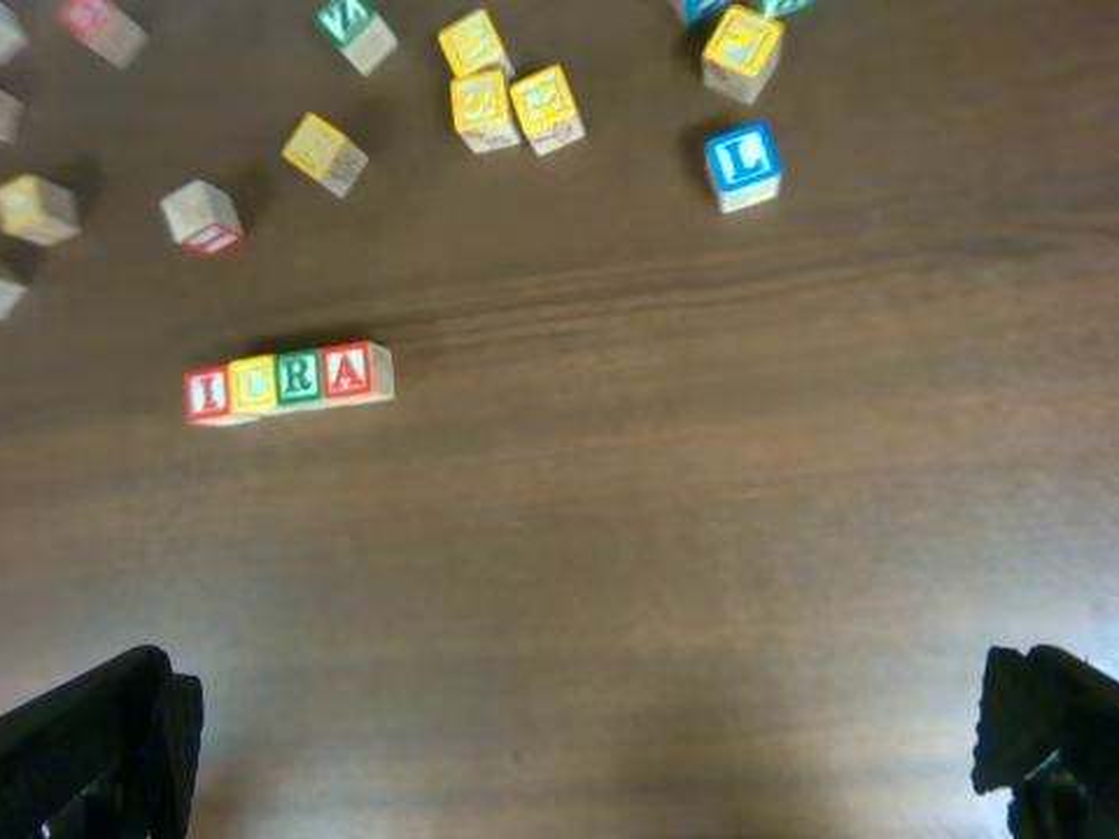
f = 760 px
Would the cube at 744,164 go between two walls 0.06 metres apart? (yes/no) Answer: yes
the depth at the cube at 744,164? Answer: About 0.386 metres.
